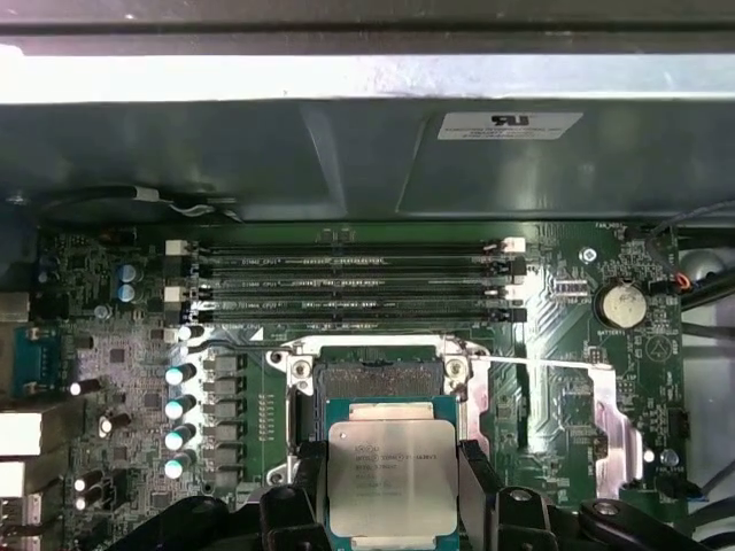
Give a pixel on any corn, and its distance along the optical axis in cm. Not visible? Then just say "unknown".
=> unknown
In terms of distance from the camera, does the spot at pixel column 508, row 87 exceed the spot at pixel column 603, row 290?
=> no
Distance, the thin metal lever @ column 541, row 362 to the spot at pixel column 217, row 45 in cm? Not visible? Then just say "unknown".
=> 19.2 cm
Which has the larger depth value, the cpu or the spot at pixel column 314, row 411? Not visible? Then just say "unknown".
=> the spot at pixel column 314, row 411
